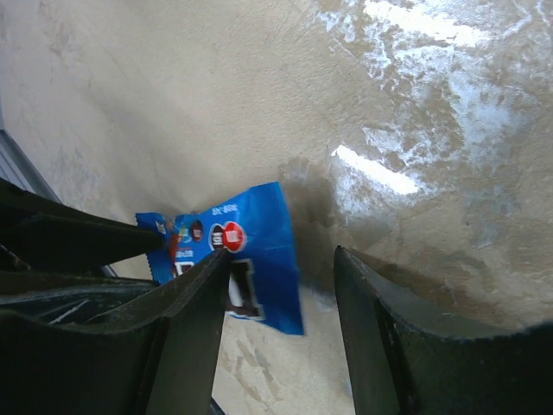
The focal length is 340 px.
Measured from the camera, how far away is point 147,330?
6.2cm

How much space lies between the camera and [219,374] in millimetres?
236

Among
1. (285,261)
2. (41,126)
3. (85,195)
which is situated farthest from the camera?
(41,126)

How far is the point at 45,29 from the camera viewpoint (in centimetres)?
32.0

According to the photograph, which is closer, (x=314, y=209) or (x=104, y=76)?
(x=314, y=209)

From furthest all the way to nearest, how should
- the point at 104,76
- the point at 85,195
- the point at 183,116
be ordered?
1. the point at 85,195
2. the point at 104,76
3. the point at 183,116

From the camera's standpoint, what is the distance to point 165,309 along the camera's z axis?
80mm

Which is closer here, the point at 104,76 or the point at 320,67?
the point at 320,67

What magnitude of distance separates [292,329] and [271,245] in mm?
38

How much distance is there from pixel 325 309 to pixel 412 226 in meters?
0.062

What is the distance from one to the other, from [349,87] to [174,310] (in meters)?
0.104

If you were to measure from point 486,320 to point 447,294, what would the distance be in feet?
0.049

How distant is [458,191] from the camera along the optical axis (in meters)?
0.116

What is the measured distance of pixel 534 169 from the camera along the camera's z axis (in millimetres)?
101

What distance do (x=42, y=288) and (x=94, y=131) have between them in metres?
0.183

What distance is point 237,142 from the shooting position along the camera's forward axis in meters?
0.181

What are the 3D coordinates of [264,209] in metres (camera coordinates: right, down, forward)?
(-0.007, -0.001, 0.137)

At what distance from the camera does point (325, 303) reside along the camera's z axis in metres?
0.163

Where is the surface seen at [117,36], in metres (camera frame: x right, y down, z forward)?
(-0.119, -0.126, 0.240)

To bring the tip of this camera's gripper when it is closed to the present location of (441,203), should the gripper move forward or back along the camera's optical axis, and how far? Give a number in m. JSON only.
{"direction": "back", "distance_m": 0.030}

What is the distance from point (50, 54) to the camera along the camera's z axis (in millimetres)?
323

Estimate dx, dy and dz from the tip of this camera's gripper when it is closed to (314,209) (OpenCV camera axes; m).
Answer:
(0.016, -0.019, 0.007)

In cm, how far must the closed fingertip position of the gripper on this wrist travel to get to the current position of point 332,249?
2.4

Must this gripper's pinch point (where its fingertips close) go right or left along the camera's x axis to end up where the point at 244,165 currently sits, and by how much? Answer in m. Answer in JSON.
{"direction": "left", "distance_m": 0.019}

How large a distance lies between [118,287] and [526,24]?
0.196m

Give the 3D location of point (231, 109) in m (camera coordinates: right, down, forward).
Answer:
(-0.028, -0.055, 0.179)
